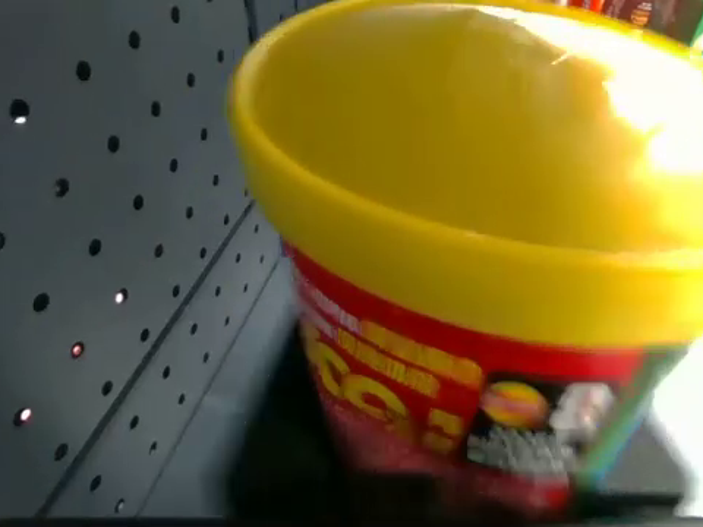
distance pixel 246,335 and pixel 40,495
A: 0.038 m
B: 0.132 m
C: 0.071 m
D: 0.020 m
B
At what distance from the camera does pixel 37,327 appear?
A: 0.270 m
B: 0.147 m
B
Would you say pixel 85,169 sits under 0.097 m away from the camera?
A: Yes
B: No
B
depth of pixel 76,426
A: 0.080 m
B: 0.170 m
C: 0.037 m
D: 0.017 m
B
